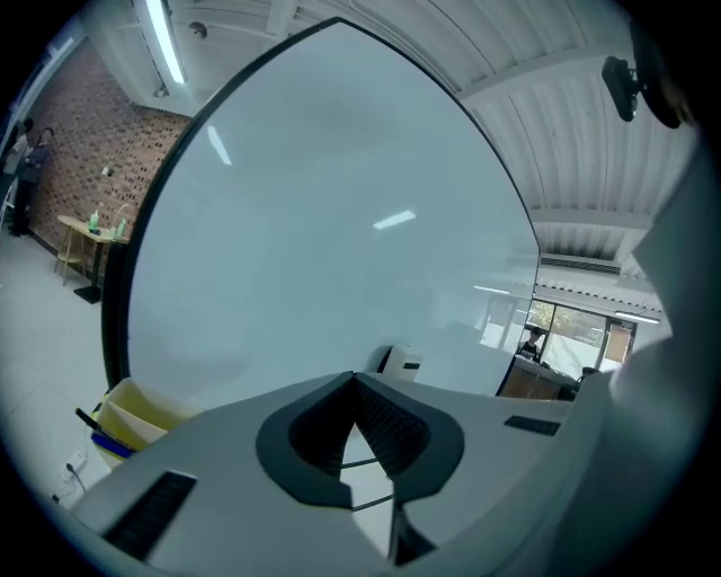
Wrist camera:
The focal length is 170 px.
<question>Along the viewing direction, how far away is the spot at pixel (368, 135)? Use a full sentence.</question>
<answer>The z-distance from the camera to the spot at pixel (368, 135) is 20.0 centimetres.</answer>
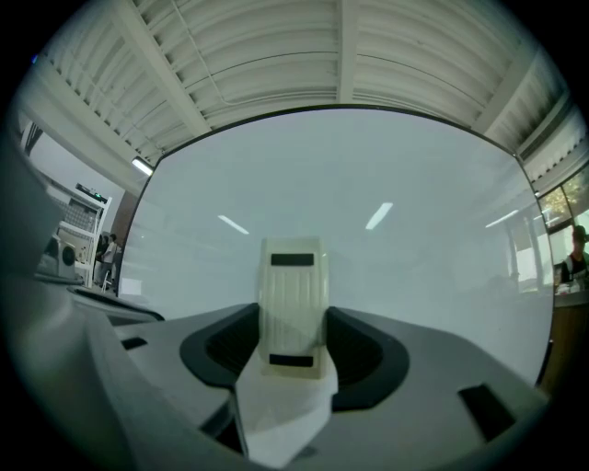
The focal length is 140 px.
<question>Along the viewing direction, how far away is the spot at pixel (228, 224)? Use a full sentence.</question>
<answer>The z-distance from the camera to the spot at pixel (228, 224) is 17.8 centimetres.</answer>
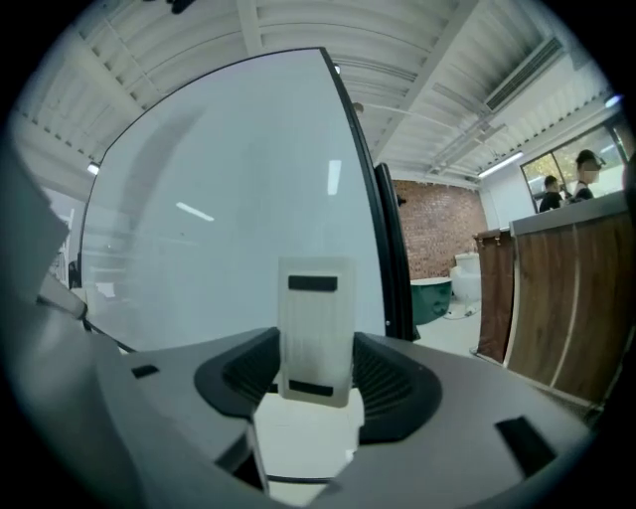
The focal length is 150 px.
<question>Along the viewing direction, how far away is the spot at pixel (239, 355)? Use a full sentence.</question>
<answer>The z-distance from the camera to the spot at pixel (239, 355) is 6.1 centimetres.</answer>
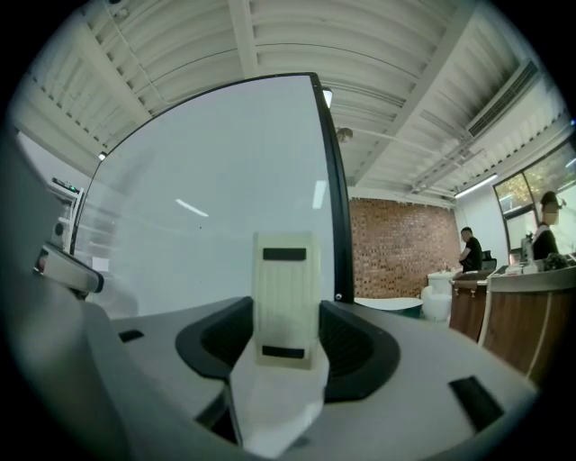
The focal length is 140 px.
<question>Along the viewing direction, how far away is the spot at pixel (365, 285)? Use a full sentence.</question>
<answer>The z-distance from the camera to the spot at pixel (365, 285) is 208.6 centimetres.</answer>
